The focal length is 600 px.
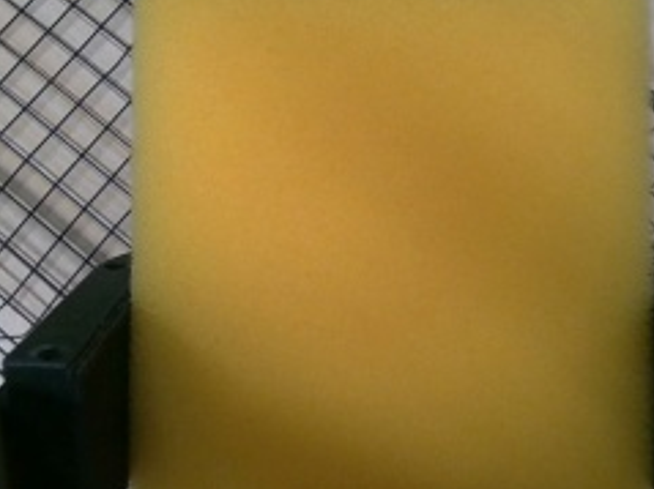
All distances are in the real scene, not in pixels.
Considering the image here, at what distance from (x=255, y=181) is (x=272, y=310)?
16 millimetres

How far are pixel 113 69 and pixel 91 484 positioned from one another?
6.67 inches

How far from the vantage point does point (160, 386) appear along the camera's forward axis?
75mm

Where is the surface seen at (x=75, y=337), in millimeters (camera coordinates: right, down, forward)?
(-29, 11, 67)

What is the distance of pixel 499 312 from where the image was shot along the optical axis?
0.248ft

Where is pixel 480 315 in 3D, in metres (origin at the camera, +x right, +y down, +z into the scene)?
(0.019, 0.009, 0.075)

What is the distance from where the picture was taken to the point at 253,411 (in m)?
0.075

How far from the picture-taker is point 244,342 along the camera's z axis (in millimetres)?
75

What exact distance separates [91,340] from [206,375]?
0.049 ft

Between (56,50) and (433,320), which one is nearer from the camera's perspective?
(433,320)

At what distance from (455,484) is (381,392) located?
15 mm

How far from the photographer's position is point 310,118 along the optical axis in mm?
74

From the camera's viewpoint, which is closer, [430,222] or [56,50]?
[430,222]

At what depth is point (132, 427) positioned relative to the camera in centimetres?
7.6

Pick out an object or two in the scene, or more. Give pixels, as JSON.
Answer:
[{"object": "yellow sponge", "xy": [392, 269]}]

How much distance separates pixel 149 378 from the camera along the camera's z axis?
2.97 inches

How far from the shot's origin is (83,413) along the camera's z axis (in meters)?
0.064
